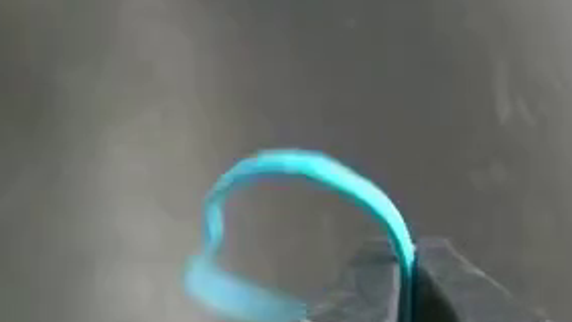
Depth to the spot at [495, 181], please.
Estimated at 11.4 in.
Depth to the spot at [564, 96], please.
Estimated at 12.1 in.
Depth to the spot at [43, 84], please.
Estimated at 12.1 in.
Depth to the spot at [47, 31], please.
Estimated at 12.5 in.
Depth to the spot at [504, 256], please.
Estimated at 10.9 in.
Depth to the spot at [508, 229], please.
Estimated at 11.1 in.
